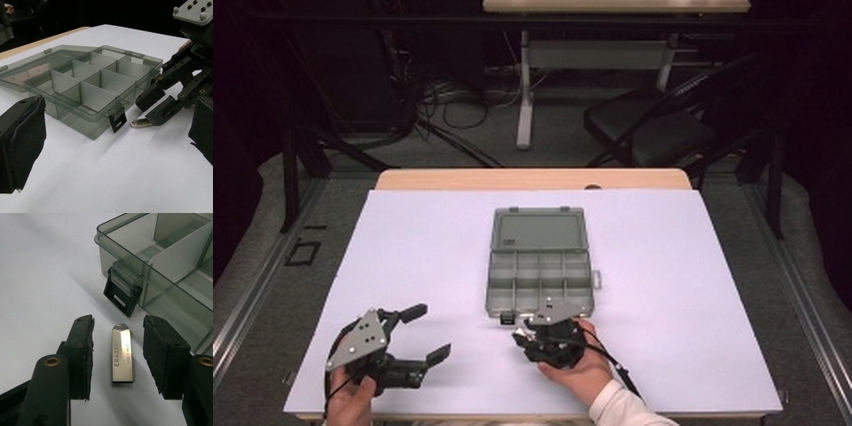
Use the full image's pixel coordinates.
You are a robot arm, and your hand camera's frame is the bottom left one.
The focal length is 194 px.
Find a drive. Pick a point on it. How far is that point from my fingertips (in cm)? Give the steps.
Where the fingertips would meet: pixel (118, 330), depth ~ 11.2 cm
Drive: pixel (121, 354), depth ~ 11.8 cm
Forward = object depth - fingertip depth = 11.8 - 11.2 = 0.6 cm
Right of the fingertips ~ 0.3 cm
Down from the fingertips ~ 1.5 cm
Distance = sqrt(forward**2 + right**2 + down**2) = sqrt(0.6**2 + 0.3**2 + 1.5**2) = 1.6 cm
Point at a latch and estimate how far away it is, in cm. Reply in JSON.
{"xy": [121, 294], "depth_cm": 12.7}
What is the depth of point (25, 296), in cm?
15.3
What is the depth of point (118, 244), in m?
0.116
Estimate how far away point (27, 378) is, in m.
0.115
